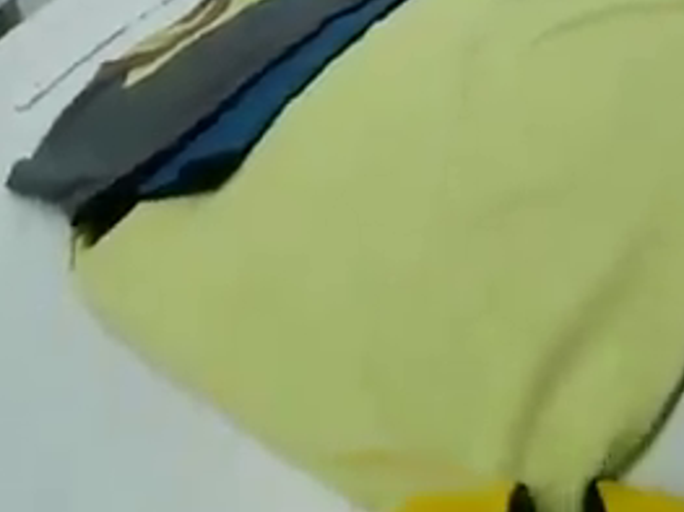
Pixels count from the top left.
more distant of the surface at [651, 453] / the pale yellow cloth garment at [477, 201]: The pale yellow cloth garment at [477, 201]
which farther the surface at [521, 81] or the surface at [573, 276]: The surface at [521, 81]
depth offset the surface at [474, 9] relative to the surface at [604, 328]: 0.17 m
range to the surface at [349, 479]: 0.14 m
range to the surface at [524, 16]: 0.28 m
